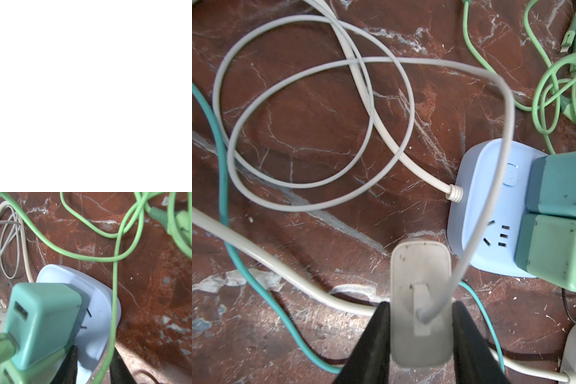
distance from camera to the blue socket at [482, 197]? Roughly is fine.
~15 centimeters
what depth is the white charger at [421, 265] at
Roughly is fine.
~9 centimeters
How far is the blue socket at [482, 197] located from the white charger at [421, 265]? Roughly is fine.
~9 centimeters
